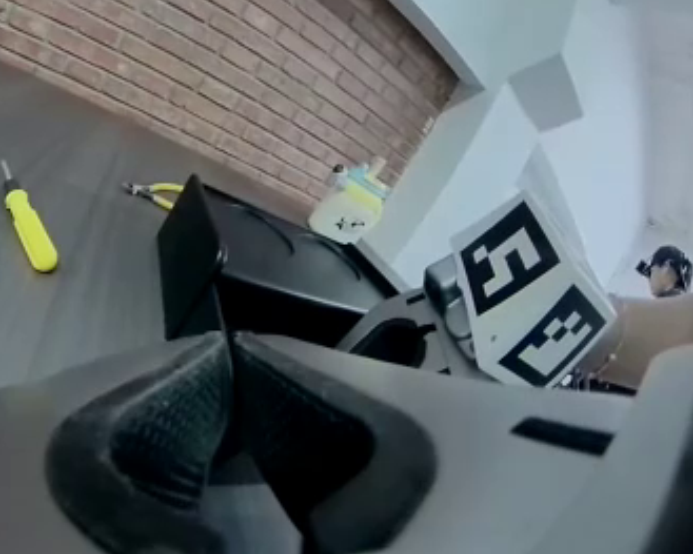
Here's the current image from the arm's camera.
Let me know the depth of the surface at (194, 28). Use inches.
It's roughly 22.0 inches from the lens.

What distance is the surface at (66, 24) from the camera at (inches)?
Maybe 14.8 inches.

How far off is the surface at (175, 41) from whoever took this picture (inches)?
Approximately 21.8 inches.

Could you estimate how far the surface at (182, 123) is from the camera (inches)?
Roughly 27.4 inches.

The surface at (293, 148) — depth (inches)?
36.7 inches, roughly.

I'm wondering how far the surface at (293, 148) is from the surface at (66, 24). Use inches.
roughly 29.3 inches

